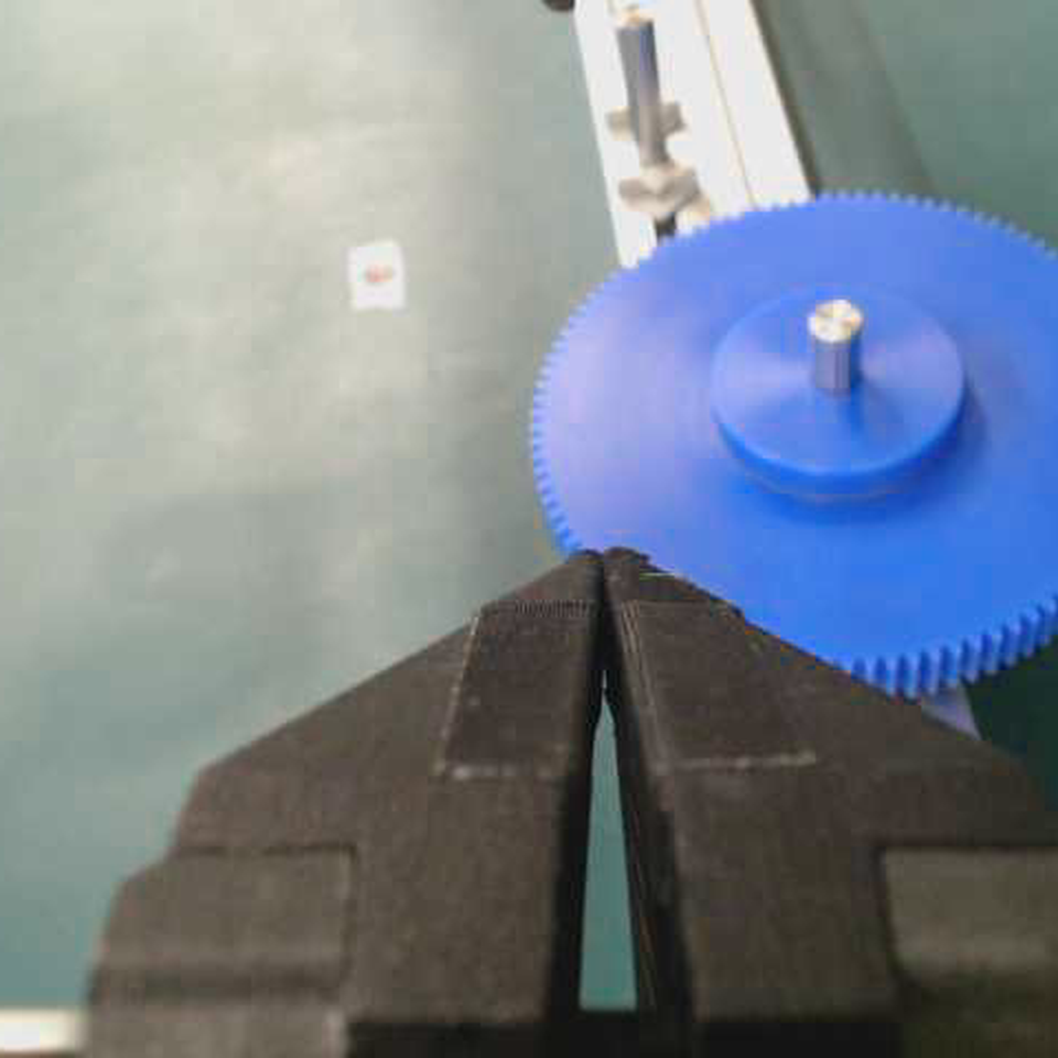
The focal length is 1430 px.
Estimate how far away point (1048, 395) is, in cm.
31.4
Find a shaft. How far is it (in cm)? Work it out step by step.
Position in the image: (836, 344)
Edge pixels: (836, 300), (836, 395)
Apparent size = 395 - 300 = 95 px
Real size ≈ 2.0 cm
Distance from the camera = focal length · real size / apparent size = 1430 · 2.0 / 95 = 30.1 cm
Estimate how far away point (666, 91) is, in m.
0.447
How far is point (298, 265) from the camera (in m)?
0.464
